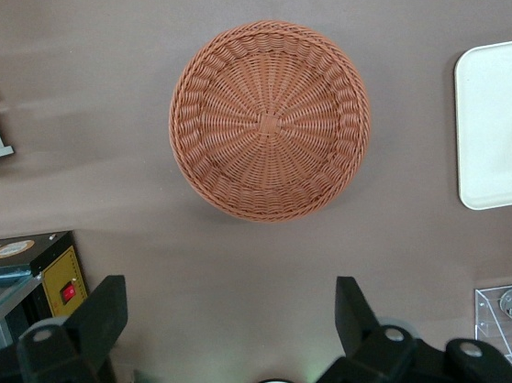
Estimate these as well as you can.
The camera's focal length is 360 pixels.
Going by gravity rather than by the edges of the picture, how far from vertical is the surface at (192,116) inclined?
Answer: 35 deg.
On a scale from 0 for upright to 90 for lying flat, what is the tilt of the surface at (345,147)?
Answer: 33 deg.
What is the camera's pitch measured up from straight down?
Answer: 17 deg.
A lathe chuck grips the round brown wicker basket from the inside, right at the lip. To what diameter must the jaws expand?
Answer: 27.4 cm.
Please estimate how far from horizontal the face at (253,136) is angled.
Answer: 1 deg.
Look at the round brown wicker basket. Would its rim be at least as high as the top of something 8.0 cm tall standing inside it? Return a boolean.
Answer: False
